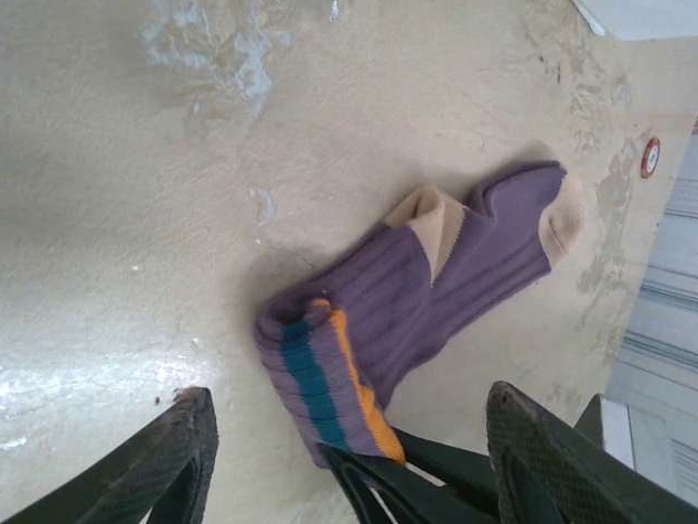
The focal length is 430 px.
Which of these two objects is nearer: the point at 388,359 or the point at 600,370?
the point at 388,359

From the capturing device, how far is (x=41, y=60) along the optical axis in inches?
4.11

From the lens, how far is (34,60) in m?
0.10

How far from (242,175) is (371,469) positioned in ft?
0.41

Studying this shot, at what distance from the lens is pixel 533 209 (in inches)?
10.46

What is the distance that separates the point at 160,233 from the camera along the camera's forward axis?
135mm

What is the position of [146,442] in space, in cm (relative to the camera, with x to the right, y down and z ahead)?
(-3.4, 3.1, 7.2)

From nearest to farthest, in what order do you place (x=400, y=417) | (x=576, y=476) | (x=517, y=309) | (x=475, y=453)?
(x=576, y=476) < (x=475, y=453) < (x=400, y=417) < (x=517, y=309)

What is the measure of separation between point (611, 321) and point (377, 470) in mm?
438

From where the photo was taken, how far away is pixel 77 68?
0.359ft

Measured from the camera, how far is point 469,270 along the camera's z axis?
0.24m

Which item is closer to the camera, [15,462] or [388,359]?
[15,462]

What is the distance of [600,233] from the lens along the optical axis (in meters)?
0.40

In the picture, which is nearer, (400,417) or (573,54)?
(400,417)

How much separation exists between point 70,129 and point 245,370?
10.3 cm

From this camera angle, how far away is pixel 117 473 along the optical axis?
6.3 cm

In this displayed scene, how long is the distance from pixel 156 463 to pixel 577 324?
434mm

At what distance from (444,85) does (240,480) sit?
202 mm

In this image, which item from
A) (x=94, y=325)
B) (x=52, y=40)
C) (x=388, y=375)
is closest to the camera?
(x=52, y=40)

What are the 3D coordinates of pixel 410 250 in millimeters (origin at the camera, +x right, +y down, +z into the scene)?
(28, -5, 197)

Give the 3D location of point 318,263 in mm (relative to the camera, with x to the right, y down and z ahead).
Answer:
(-13, 0, 181)

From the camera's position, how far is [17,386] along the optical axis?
120 millimetres
